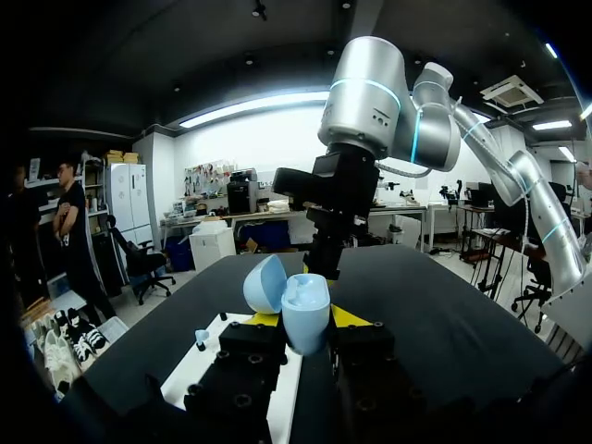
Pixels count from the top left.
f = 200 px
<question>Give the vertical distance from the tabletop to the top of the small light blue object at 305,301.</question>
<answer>14.7 centimetres</answer>
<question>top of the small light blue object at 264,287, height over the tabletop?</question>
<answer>16.1 centimetres</answer>
